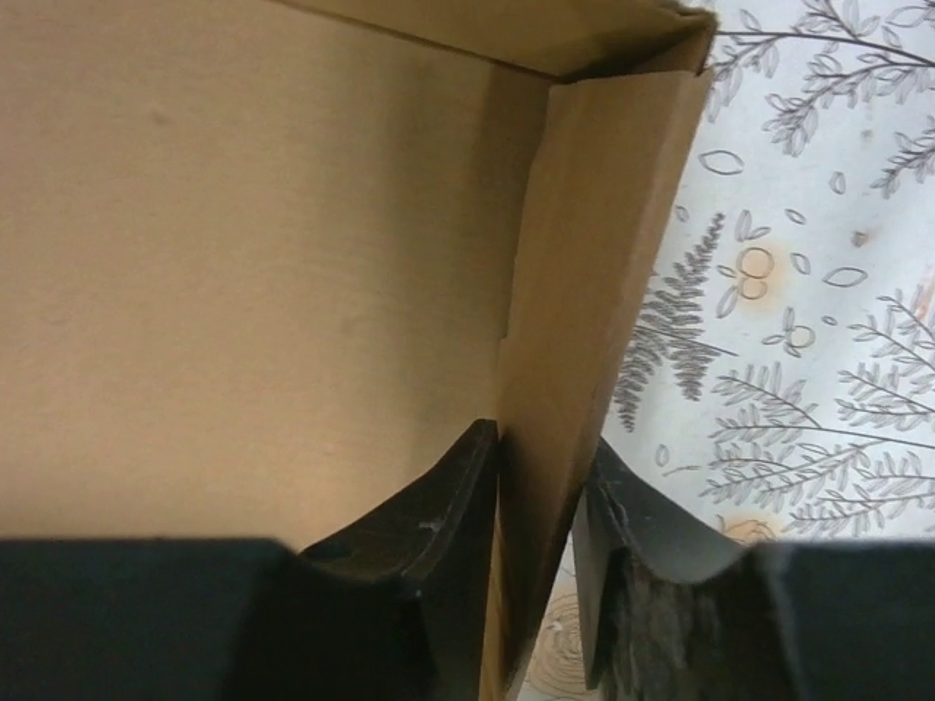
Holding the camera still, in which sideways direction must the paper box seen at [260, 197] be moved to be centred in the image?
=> right
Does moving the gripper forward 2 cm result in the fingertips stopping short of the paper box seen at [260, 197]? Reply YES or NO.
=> YES
